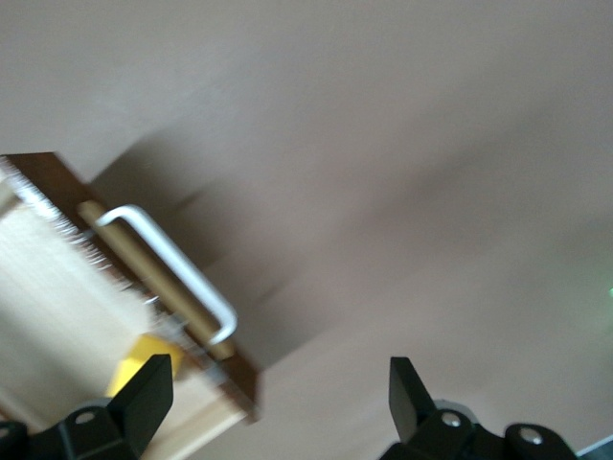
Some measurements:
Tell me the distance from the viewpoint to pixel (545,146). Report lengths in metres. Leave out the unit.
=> 0.475
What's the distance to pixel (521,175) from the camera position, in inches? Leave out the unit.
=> 19.1
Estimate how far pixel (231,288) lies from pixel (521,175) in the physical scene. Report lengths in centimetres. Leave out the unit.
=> 42.1
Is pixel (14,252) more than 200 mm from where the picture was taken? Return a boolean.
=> true
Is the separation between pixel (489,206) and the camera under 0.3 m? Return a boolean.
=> false
